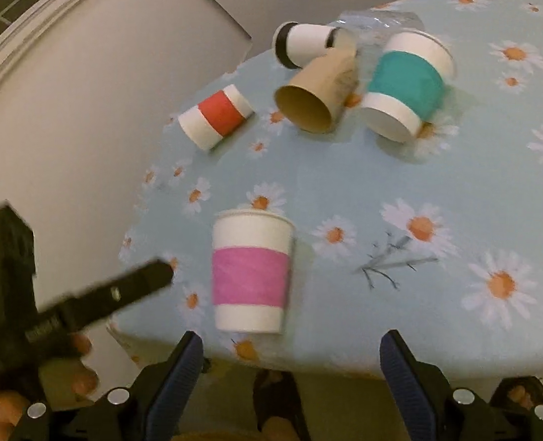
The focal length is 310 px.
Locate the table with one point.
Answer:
(516,188)

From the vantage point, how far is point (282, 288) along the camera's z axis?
242mm

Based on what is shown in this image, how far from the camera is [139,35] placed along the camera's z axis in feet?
3.100

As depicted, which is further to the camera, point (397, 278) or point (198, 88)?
point (198, 88)

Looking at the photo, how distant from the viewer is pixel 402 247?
0.706 feet

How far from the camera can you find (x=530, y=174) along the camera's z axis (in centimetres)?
17.0

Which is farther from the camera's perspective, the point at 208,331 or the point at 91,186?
the point at 91,186

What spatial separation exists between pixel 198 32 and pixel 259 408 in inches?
58.36

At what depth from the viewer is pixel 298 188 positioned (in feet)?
1.009

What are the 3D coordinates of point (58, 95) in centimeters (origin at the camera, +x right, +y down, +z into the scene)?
(-63.0, -39.2, 68.8)

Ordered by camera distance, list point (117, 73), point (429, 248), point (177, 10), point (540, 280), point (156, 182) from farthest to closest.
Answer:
point (177, 10)
point (117, 73)
point (156, 182)
point (429, 248)
point (540, 280)

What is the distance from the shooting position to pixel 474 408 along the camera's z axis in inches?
2.27

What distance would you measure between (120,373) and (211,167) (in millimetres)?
700

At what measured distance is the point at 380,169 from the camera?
25.7cm

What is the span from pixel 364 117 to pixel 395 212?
0.088 m

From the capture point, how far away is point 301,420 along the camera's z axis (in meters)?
0.568

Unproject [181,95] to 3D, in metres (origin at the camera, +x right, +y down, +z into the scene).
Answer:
(-0.354, -0.498, 1.095)

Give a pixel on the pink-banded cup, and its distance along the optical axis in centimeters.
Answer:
[251,271], 22.8 centimeters

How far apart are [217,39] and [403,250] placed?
1484 mm
